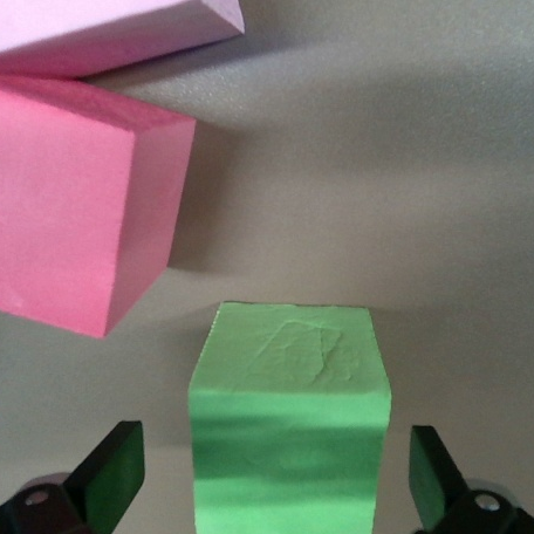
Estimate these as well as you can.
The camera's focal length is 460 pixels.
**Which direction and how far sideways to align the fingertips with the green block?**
right: 5 mm

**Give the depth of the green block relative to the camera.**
133 mm

